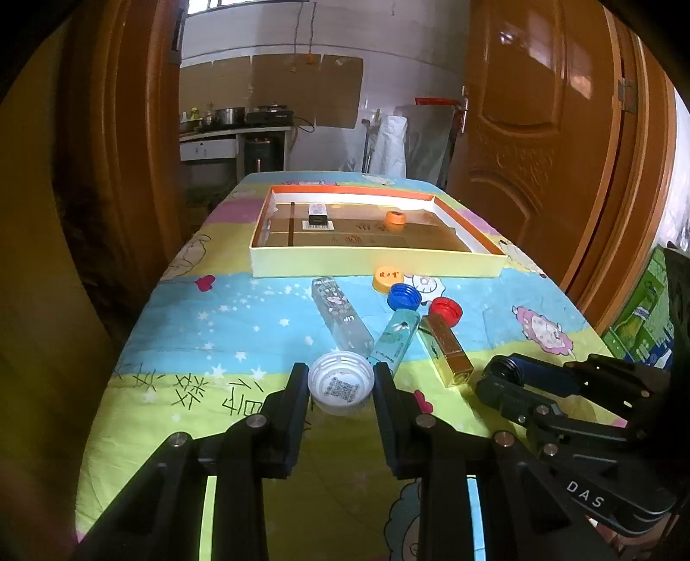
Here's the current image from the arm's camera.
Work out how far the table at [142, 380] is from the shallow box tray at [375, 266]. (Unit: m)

0.231 m

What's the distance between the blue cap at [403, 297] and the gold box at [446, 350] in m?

0.072 m

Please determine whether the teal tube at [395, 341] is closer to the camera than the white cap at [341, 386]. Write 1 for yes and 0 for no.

0

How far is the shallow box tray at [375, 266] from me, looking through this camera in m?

0.262 m

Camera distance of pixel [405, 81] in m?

1.596 m

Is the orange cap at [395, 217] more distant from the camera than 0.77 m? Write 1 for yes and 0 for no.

0

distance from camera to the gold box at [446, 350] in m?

0.178 m

